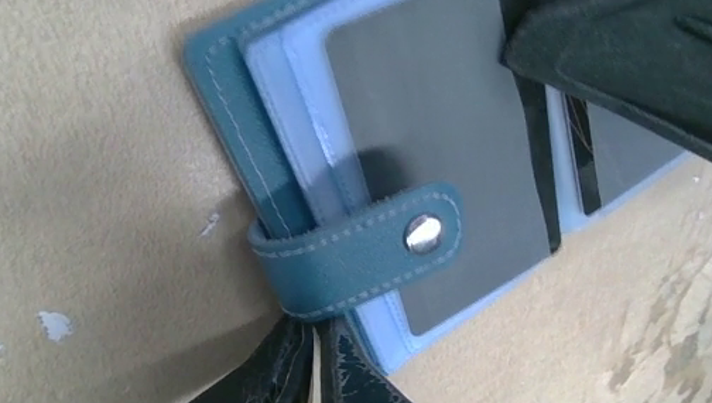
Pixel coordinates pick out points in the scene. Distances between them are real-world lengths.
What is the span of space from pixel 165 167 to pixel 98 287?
0.092ft

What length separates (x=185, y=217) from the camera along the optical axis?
12.7 cm

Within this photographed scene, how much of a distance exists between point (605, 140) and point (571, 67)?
0.05m

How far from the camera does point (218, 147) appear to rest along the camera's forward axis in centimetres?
12.7

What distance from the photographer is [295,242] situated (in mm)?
124

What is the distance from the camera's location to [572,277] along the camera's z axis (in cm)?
20.8

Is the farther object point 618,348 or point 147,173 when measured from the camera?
point 618,348

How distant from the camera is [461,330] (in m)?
0.18

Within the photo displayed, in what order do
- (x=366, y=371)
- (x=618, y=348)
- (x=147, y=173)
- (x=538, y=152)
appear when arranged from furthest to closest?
(x=618, y=348)
(x=538, y=152)
(x=147, y=173)
(x=366, y=371)

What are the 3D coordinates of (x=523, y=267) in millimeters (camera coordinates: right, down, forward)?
(49, 20, 177)

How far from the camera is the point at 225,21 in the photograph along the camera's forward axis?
0.12m

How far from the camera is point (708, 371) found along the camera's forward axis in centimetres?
29.2

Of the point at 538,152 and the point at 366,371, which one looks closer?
the point at 366,371

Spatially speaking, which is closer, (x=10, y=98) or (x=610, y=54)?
(x=10, y=98)

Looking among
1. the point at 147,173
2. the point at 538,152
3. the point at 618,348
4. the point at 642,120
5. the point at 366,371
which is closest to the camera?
the point at 366,371

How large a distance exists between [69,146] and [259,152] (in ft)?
0.12

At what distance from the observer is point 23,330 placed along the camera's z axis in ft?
0.38

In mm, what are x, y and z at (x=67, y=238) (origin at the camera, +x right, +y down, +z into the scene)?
(-56, 7, 116)

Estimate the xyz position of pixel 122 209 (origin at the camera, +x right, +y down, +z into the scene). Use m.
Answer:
(-0.047, 0.002, 0.120)

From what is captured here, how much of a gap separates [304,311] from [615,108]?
0.280 ft

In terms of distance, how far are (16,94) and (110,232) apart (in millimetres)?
31

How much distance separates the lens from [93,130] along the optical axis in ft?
0.37

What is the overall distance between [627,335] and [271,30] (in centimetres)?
19.6
